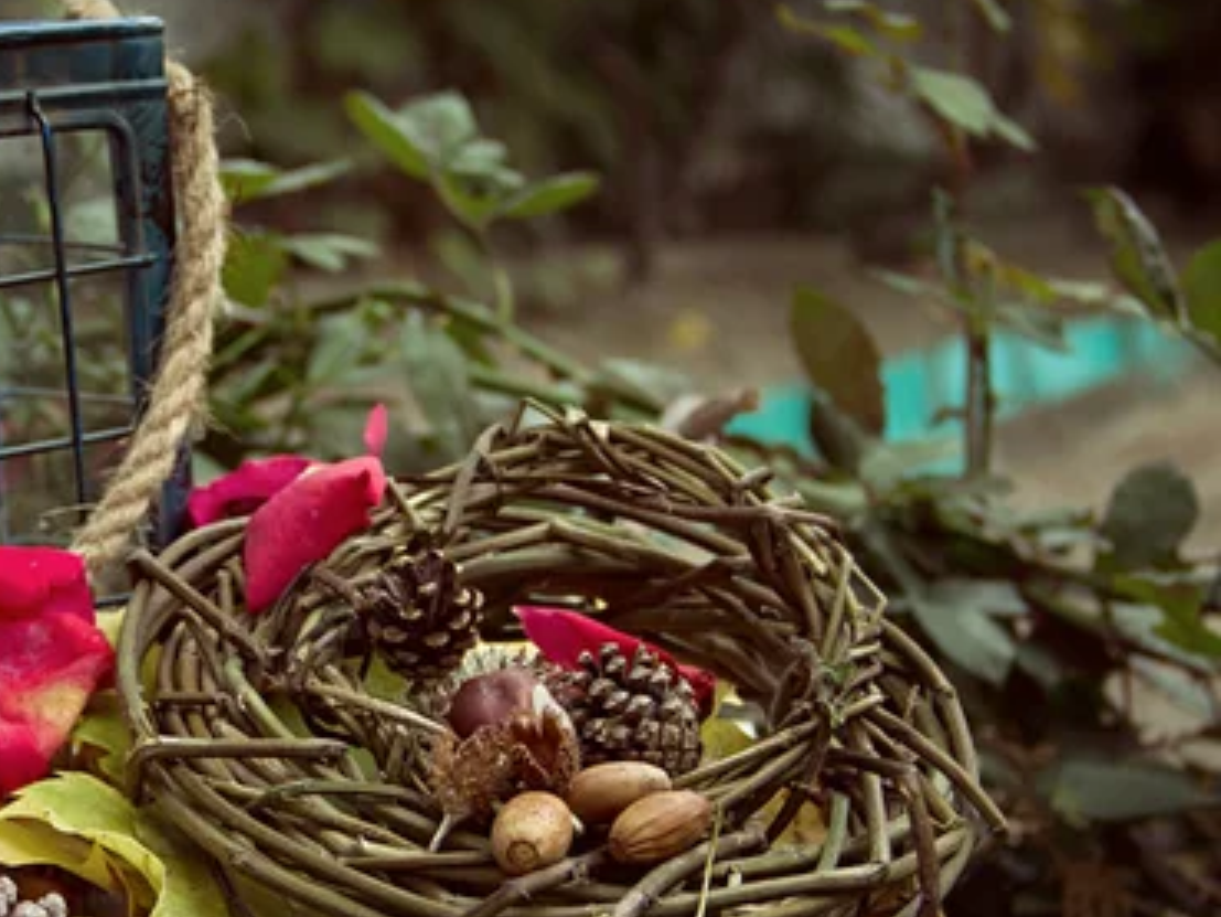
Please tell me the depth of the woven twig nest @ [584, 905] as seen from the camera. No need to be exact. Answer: 0.79 meters.
